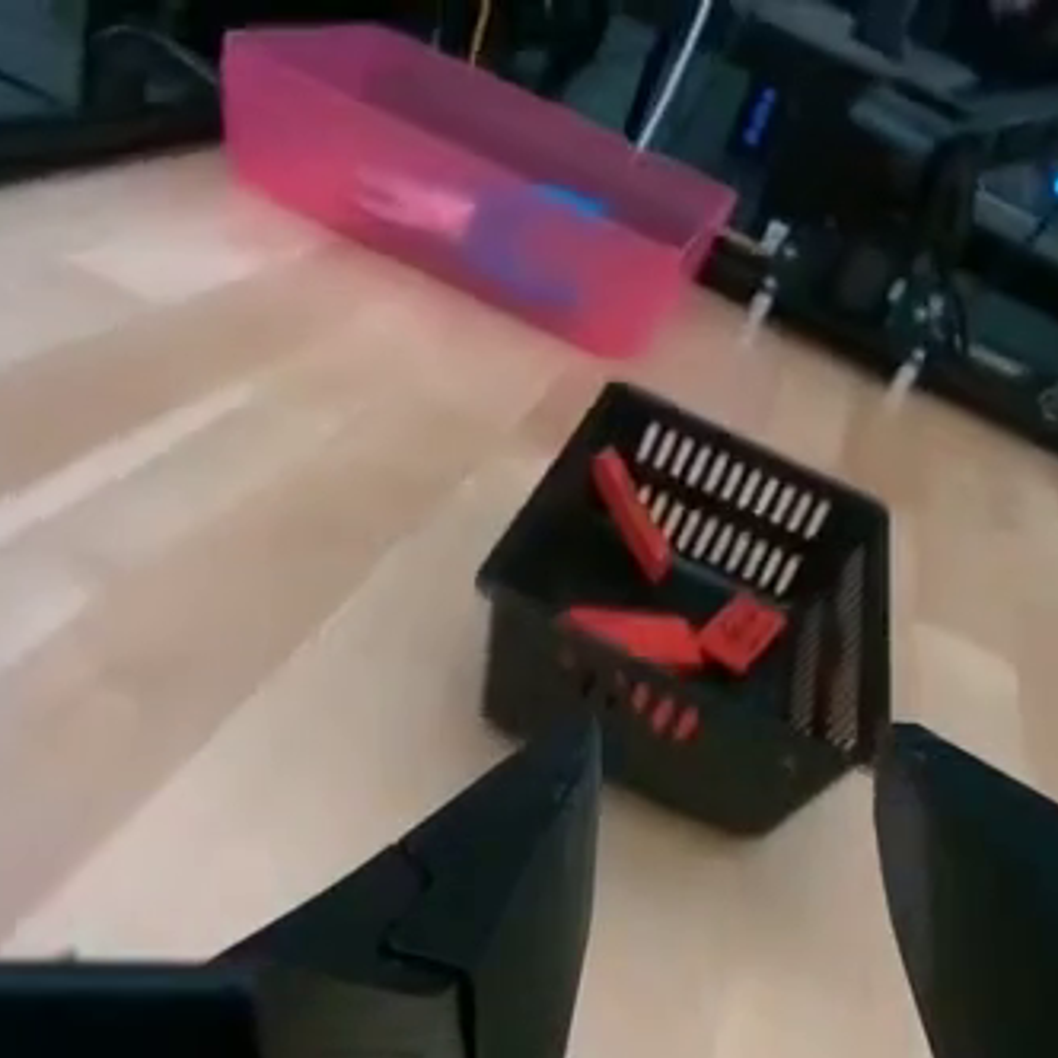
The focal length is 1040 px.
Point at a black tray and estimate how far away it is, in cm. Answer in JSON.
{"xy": [740, 760], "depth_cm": 26.8}
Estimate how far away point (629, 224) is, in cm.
67.9
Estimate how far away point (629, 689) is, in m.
0.262
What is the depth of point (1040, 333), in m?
1.088
